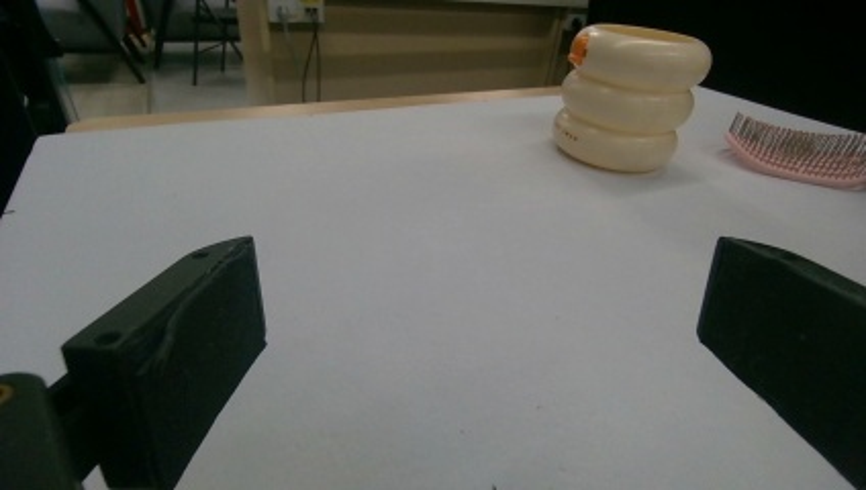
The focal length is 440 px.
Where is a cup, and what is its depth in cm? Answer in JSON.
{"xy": [632, 96], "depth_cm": 32.8}
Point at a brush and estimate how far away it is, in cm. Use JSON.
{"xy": [807, 154], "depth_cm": 39.4}
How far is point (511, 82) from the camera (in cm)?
191.4
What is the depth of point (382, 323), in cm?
19.5
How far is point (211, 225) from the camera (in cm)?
24.8
